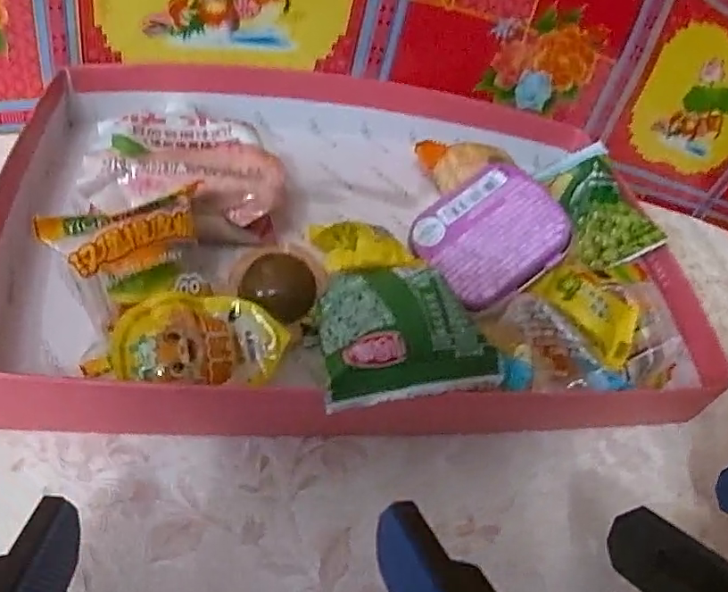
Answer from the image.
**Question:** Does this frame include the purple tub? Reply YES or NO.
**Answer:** YES

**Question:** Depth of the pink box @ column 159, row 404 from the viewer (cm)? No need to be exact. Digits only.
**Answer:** 13

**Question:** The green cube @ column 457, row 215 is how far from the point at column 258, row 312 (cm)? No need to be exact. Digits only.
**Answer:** not in frame

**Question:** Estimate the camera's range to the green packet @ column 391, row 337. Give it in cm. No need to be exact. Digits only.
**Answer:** 14

